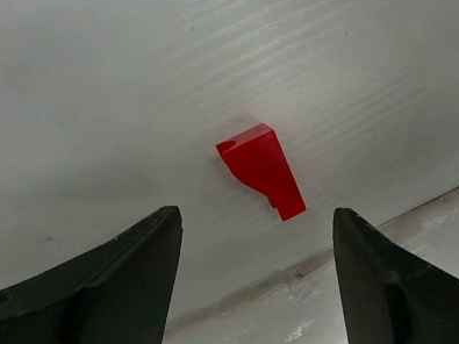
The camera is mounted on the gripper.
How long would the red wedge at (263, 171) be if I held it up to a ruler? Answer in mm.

34

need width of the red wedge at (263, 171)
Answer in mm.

16

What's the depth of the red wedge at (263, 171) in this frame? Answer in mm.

153

